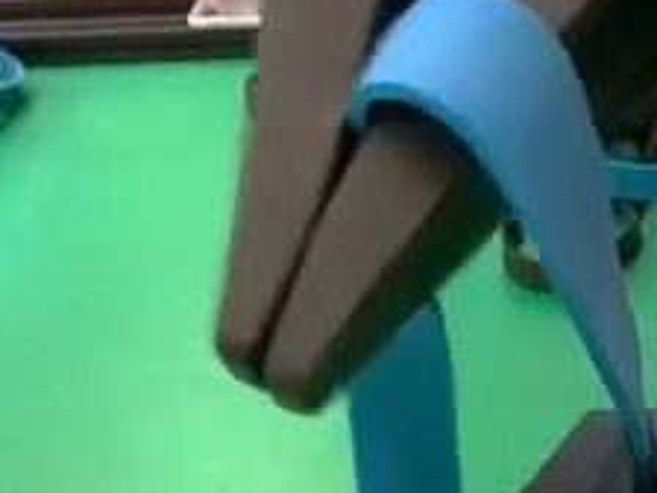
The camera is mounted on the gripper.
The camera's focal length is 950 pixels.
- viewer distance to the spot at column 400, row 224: 3.7 inches
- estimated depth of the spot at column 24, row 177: 17.7 inches
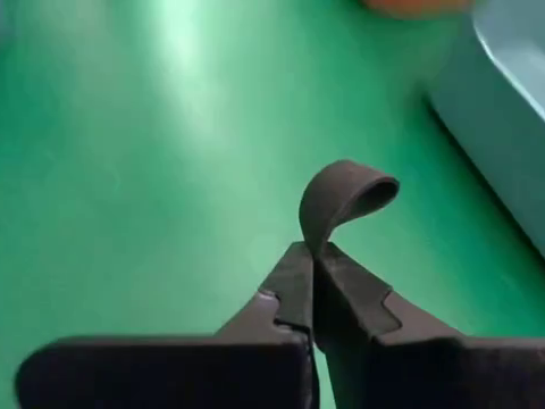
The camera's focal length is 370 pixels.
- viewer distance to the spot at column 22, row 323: 7.7 inches
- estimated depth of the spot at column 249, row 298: 8.4 inches
